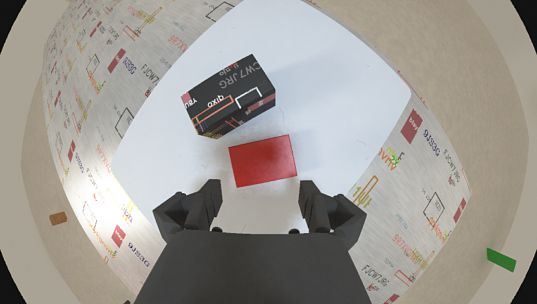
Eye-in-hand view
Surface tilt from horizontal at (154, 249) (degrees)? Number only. 0
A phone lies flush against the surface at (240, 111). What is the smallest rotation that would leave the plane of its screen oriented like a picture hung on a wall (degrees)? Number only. 1
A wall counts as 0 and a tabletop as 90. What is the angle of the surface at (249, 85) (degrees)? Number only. 90
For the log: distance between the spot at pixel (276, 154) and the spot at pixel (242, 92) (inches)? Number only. 2.9
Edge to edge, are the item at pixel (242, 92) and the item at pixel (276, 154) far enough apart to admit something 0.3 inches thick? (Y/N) Y
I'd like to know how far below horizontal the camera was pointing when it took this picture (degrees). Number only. 88
